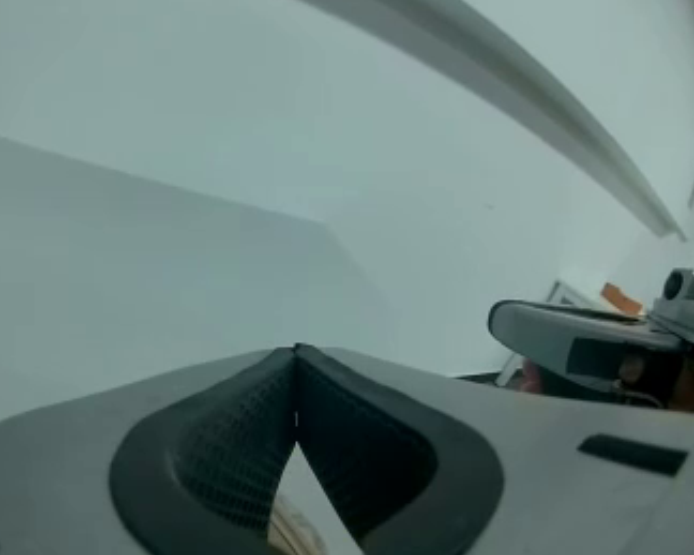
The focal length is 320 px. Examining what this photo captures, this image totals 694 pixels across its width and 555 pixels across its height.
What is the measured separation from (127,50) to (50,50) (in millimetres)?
208

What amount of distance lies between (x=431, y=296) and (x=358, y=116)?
860mm

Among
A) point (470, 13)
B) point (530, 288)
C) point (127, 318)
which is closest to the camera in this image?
point (127, 318)

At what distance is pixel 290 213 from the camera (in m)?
0.940

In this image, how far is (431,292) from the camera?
142.3 centimetres

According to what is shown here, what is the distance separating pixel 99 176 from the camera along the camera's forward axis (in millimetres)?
605

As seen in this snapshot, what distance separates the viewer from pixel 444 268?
1.373 metres

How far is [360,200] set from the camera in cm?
101.9

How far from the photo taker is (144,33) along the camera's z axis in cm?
51.5

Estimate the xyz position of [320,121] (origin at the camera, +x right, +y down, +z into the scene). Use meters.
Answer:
(-0.065, -0.428, 0.818)

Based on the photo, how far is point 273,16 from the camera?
2.000ft

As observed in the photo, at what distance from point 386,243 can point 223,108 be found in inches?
28.16

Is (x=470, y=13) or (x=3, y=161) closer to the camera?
(x=3, y=161)

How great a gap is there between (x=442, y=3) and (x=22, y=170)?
3.793ft

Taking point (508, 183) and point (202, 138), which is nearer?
point (202, 138)

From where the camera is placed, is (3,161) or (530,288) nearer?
(3,161)

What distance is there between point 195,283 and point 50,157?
569 millimetres

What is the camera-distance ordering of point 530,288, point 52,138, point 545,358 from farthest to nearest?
1. point 530,288
2. point 52,138
3. point 545,358

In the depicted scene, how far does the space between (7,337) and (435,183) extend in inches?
45.94

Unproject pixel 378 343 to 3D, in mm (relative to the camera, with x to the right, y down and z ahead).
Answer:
(54, 115, 583)

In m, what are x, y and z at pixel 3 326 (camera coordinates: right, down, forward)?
(-0.363, 0.084, 0.246)

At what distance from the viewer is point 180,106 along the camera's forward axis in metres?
0.651

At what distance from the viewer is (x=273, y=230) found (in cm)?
79.6
